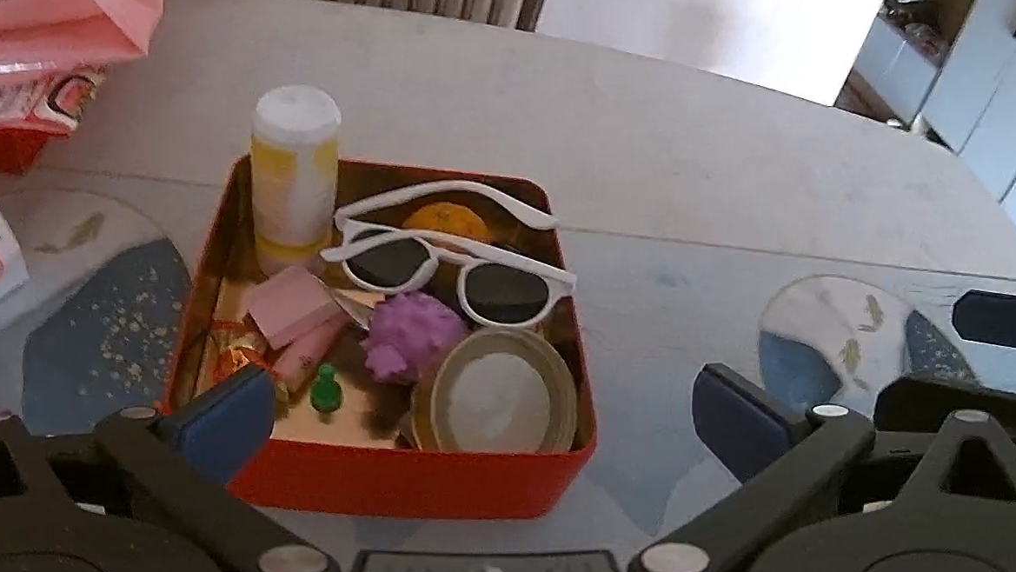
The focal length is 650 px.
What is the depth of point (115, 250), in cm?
35.2
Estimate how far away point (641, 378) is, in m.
0.368
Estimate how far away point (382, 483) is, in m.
0.252
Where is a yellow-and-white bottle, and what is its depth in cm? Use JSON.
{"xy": [296, 123], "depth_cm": 29.6}
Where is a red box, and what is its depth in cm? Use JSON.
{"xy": [291, 473], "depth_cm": 24.3}
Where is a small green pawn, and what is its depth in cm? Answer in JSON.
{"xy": [325, 395], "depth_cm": 30.3}
